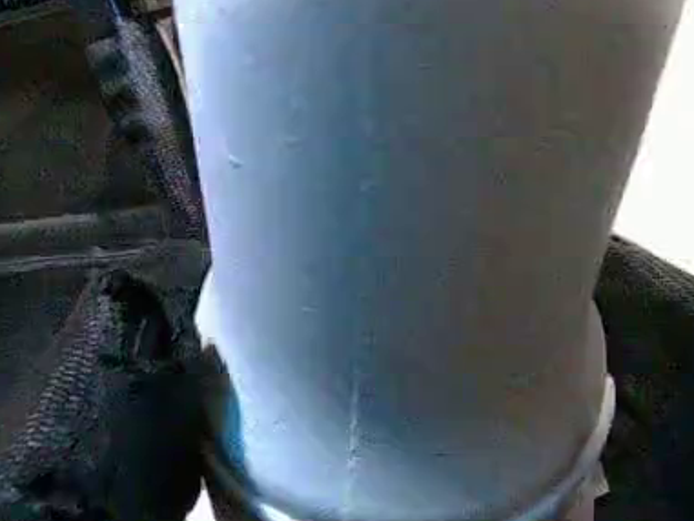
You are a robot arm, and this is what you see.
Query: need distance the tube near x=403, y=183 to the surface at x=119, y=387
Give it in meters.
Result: approximately 0.035 meters
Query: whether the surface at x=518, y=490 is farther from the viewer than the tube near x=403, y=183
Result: yes
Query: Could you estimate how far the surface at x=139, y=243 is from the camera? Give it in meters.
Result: approximately 0.211 meters
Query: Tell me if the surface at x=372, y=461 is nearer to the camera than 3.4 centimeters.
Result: no
